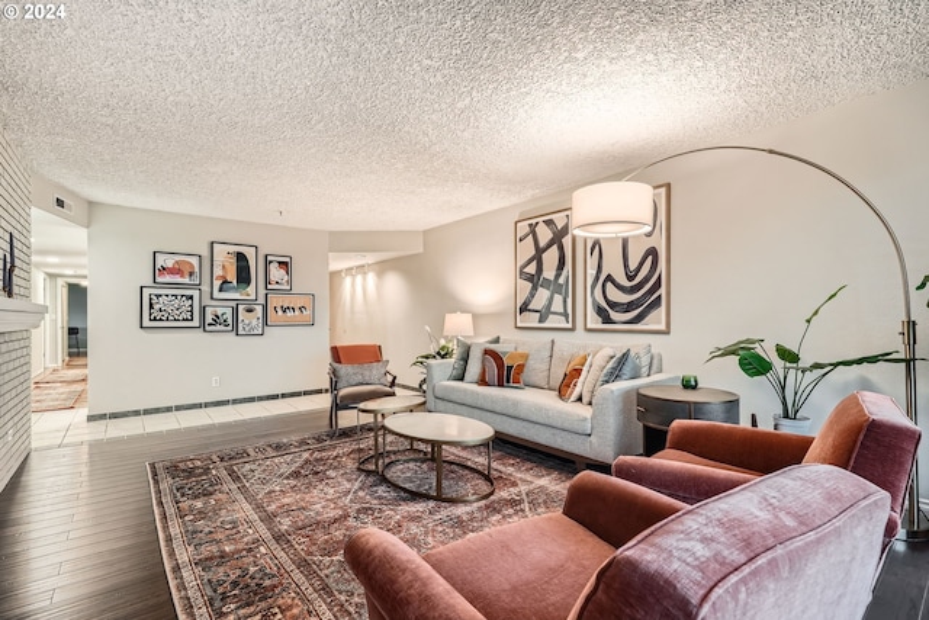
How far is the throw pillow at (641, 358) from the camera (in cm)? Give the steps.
Opposite edges: (641, 344), (646, 377)
Real size ≈ 27.1 cm
Apparent size = sqrt((646 - 641)^2 + (377 - 344)^2) = 33 px
Focal length ≈ 450 px
Distance from the camera = focal length * real size / apparent size = 450 * 27.1 / 33 = 369.5 cm
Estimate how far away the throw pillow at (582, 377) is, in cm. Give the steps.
Opposite edges: (593, 354), (571, 402)
Real size ≈ 43.4 cm
Apparent size = sqrt((593 - 571)^2 + (402 - 354)^2) = 53 px
Distance from the camera = focal length * real size / apparent size = 450 * 43.4 / 53 = 368.5 cm
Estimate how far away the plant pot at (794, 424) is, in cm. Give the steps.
Opposite edges: (773, 424), (811, 426)
Real size ≈ 24.6 cm
Apparent size = sqrt((811 - 773)^2 + (426 - 424)^2) = 38 px
Distance from the camera = focal length * real size / apparent size = 450 * 24.6 / 38 = 291.3 cm
